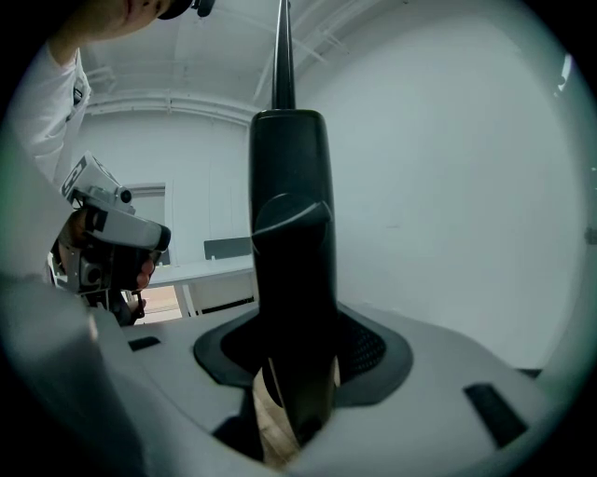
What is the direct line distance between the spot at (242, 131) and the spot at (402, 150)? Give it in centimeters. A rough figure will do. Digits only. Answer: 223
How far is the spot at (356, 219) beyond the spot at (378, 174) as seen from the camera? Give it in centimeters. A rough figure will do. Digits only. Answer: 18
How much distance separates the camera from the spot at (242, 131)? Give it in centimeters. A rough figure will do. Digits only. Answer: 185
In this photo, does the spot at (345, 190) lie less than 200 cm from the point the shot was taken from? Answer: yes
Say the depth of the spot at (175, 238). Give it in centimeters. A rough figure will do. Digits only. Answer: 132
Check the photo: how much farther is the spot at (370, 284) than the spot at (402, 150)? Give it in centimeters. A rough figure will do. Digits only. Answer: 28
